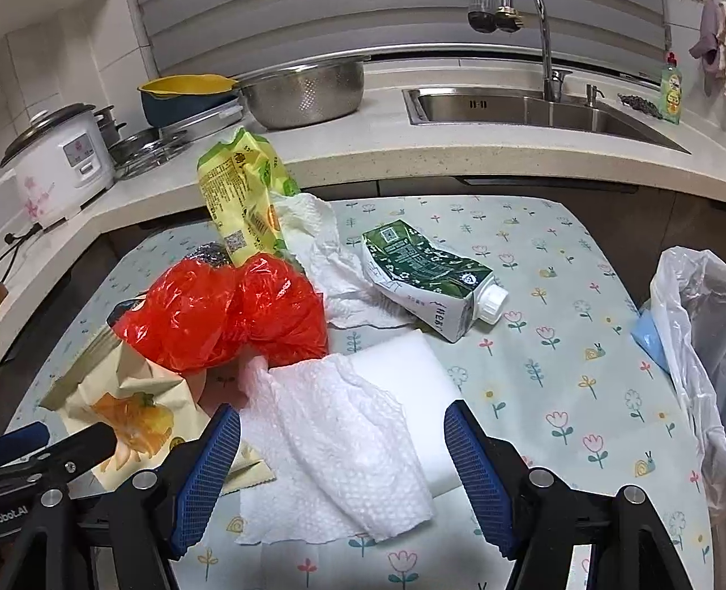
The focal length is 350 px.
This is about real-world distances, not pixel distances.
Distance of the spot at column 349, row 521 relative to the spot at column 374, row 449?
Around 4.8 cm.

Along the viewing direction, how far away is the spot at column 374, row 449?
16.6 cm, roughly.

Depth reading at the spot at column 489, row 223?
I'd estimate 37.6 cm.

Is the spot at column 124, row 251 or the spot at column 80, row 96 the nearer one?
The spot at column 124, row 251 is closest.

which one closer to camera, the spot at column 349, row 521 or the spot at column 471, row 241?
Closer: the spot at column 349, row 521

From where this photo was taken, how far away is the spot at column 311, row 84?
That's 52.4 cm.

